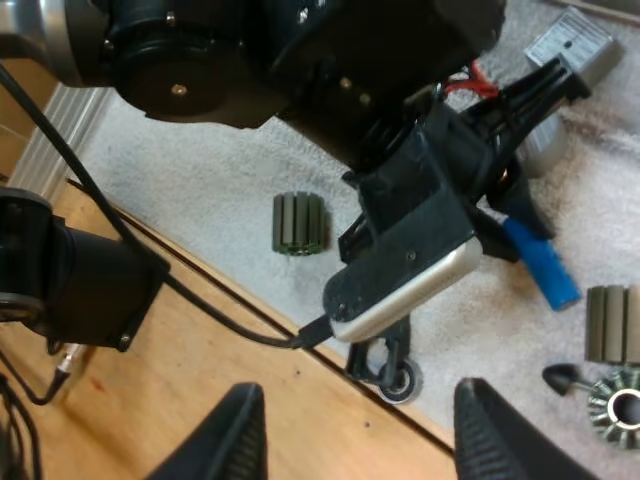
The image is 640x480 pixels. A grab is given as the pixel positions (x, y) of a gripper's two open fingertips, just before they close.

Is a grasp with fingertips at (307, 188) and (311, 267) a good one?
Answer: Yes

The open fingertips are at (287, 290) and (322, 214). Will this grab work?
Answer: No

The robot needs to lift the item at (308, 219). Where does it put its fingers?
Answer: [[280, 262], [330, 192]]

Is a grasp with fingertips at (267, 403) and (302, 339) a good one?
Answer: No

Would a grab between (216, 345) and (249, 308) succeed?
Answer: Yes

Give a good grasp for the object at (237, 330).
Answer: [[239, 345], [253, 314]]

